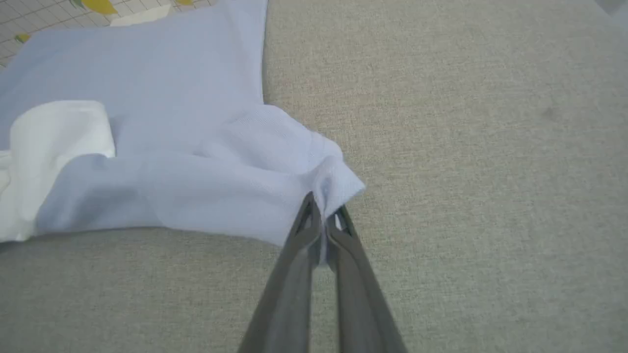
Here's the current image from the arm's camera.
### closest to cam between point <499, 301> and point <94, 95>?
Point <499, 301>, by the look of it.

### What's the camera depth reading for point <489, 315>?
Close to 5.2 in.

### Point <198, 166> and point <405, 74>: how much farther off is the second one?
Something like 1.9 in.

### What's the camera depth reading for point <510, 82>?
7.4 in, roughly.

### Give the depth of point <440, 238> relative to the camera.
About 5.8 in from the camera.

